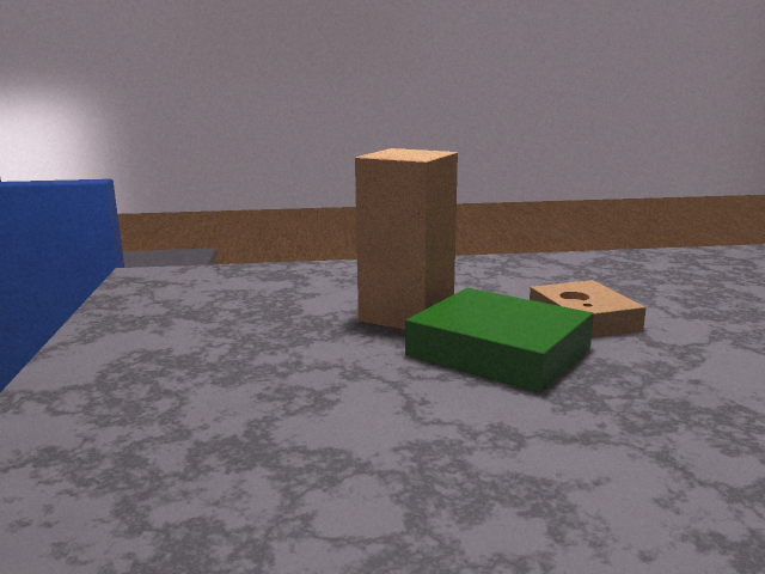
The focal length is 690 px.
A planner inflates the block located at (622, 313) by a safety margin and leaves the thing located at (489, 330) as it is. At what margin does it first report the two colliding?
0.4 inches.
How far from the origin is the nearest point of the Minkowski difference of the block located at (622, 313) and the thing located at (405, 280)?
3.2 inches.
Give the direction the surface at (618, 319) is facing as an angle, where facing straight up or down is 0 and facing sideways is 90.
90°.
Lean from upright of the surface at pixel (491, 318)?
90°.
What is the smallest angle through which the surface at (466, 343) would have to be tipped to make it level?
90°.
